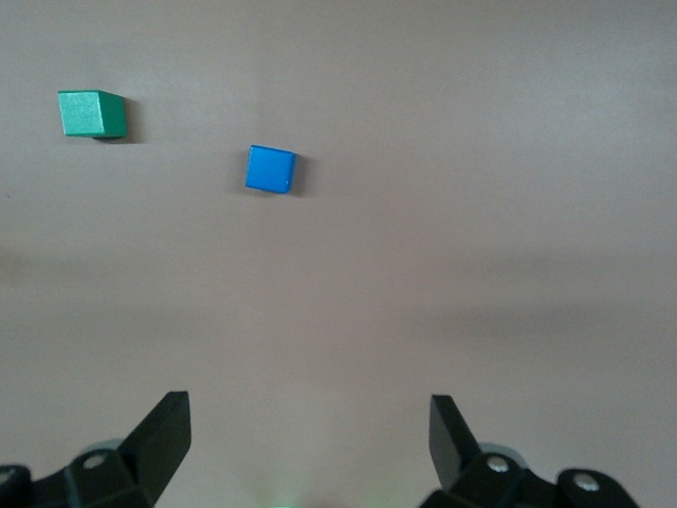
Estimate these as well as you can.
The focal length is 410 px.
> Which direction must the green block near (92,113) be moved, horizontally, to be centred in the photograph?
right
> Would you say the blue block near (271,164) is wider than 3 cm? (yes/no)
Yes
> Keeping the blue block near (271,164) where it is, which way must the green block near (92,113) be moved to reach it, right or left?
right
